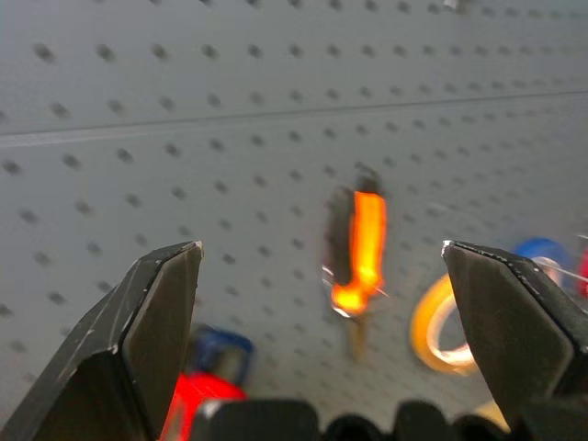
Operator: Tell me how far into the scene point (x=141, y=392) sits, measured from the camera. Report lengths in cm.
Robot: 6.6 cm from the camera.
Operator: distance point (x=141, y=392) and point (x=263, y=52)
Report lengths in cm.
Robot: Best guess: 18.3 cm.
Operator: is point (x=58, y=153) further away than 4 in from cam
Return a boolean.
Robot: true
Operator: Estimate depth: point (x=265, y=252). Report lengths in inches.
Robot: I'd estimate 9.4 in.
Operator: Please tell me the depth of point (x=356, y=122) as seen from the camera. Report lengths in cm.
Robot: I'd say 23.6 cm.
